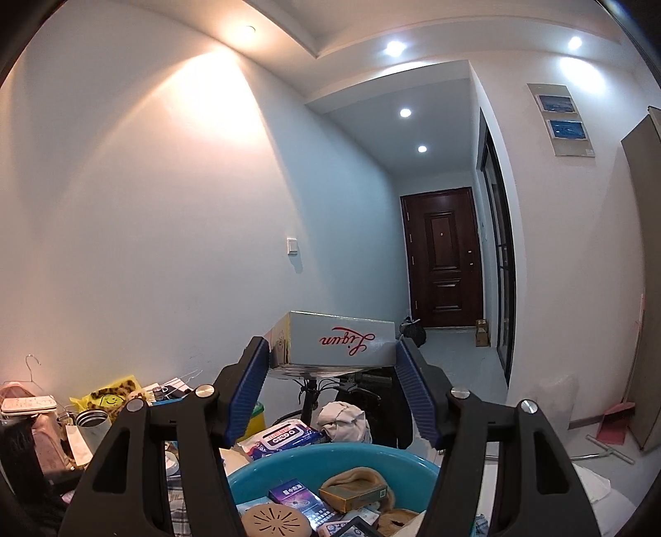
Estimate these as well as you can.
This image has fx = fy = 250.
Find the distance between the teal plastic basin seen at (265,479) and the rectangular cardboard box seen at (337,341). Use a full sentence. Between the teal plastic basin seen at (265,479) and the rectangular cardboard box seen at (337,341), the distance is 37.4 cm.
If you stretched a string from the point at (421,174) straight to the point at (375,265), how long would it be? Use a full sentence. The point at (375,265) lies at a distance from the point at (421,174) of about 204.5 cm.
Can you tell how far the rectangular cardboard box seen at (337,341) is from the camera? Use a full sentence. Judging by eye, the rectangular cardboard box seen at (337,341) is 10.0 cm from the camera.
